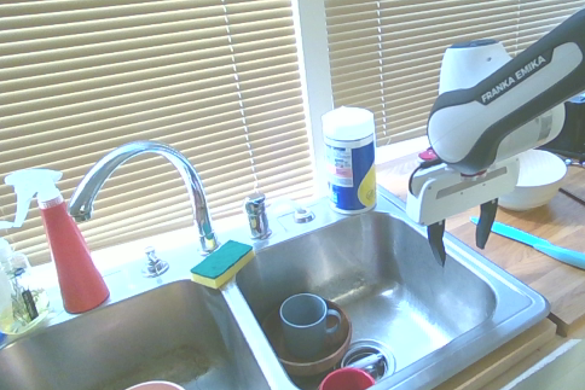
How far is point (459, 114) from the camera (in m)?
0.529
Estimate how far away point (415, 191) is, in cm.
68.3
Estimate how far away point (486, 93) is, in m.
0.501
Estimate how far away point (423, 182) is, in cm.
67.3
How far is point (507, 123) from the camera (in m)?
0.491
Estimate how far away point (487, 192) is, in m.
0.745
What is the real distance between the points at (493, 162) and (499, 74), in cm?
11.3
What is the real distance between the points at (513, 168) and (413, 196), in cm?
17.9
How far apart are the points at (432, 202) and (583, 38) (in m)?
0.337
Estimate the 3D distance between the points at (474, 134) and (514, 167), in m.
0.263
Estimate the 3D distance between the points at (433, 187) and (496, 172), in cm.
12.5
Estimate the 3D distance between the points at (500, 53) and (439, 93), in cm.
9.9
